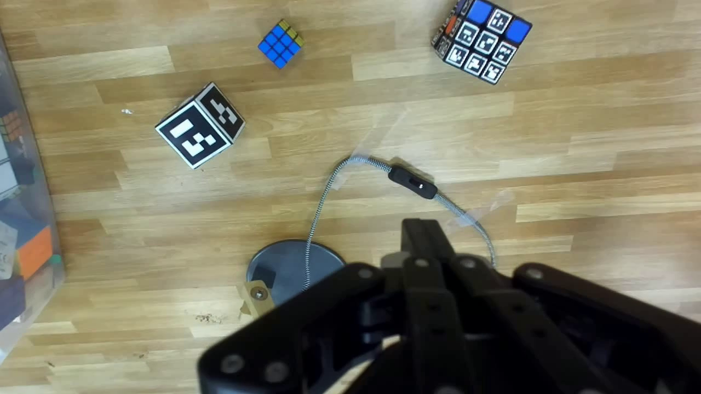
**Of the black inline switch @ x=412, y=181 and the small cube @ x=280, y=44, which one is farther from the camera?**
the black inline switch

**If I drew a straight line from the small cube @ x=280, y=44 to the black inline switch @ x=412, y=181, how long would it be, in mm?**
207mm

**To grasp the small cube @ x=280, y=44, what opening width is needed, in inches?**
1.4in

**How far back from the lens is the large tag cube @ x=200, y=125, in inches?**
15.1in

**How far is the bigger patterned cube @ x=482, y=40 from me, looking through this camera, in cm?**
34.0cm

